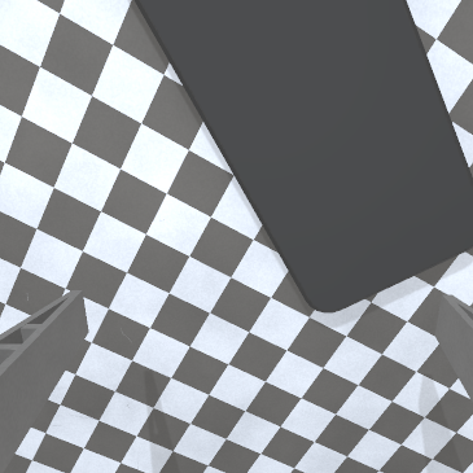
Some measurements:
- How far is the phone at x=328, y=135 from my fingertips?
(A) 3.4 inches
(B) 2.4 inches
- (B) 2.4 inches
- What is the vertical displacement of the surface at x=406, y=445 from the gripper axis in the end effector's frame?
(A) down by 3.5 inches
(B) up by 3.5 inches
- (A) down by 3.5 inches
- Vertically, in the tool's frame, how far is it from the tool tip's line to the surface at x=240, y=373?
(A) down by 1.9 inches
(B) up by 1.9 inches
- (A) down by 1.9 inches
- how far to strafe and how far to raise or lower to aim at the surface at x=25, y=315
(A) right by 3.7 inches and up by 0.8 inches
(B) right by 3.7 inches and down by 0.8 inches
(C) left by 3.7 inches and down by 0.8 inches
(D) left by 3.7 inches and up by 0.8 inches
- (C) left by 3.7 inches and down by 0.8 inches
- Is the surface at x=240, y=373 left or right of the robot hand?
(A) right
(B) left
- (B) left
- side-to-side offset of the surface at x=406, y=445 from fingertips
(A) left by 2.5 inches
(B) right by 2.5 inches
- (B) right by 2.5 inches
